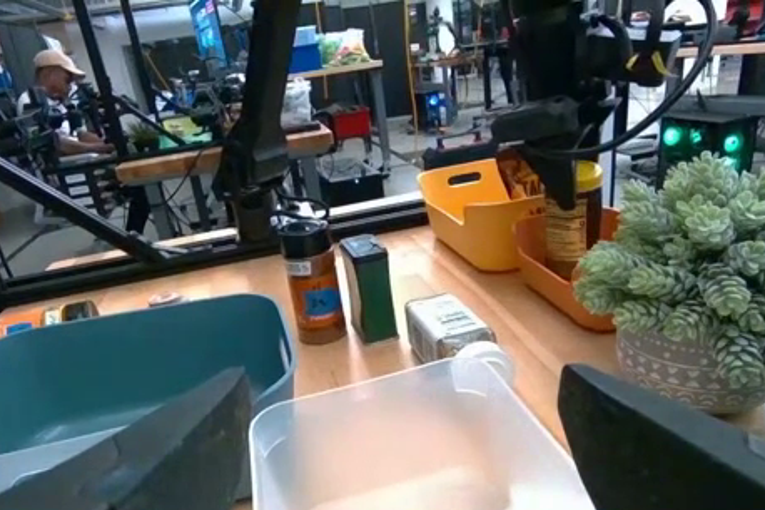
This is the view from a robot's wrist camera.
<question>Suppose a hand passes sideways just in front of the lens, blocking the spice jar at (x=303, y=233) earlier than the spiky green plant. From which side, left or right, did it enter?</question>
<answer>left</answer>
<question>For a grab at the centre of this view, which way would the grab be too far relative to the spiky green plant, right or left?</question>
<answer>left</answer>
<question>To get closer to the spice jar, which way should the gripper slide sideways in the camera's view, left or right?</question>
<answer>left</answer>
